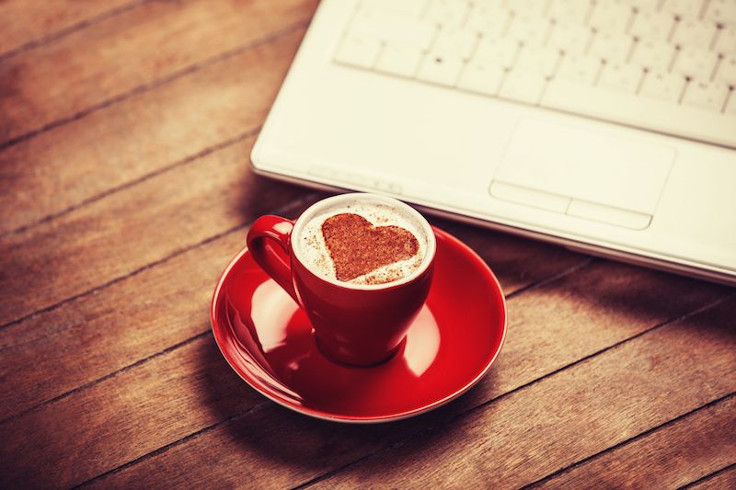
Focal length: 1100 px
For a 8.6 centimetres opening, is the red coffee cup at x=340, y=301 narrow enough?
[1] No
[2] Yes
2
In the real world, how wide is the red saucer at x=363, y=391?
[1] 2 centimetres
[2] 3 centimetres
[3] 6 centimetres
[4] 11 centimetres
4
Okay, and how long is the laptop key at x=662, y=86? Round it.
2 centimetres.
I'd like the distance from the camera to the red coffee cup at x=340, y=301.
[1] 40 centimetres
[2] 64 centimetres
[3] 16 centimetres
[4] 25 centimetres
1
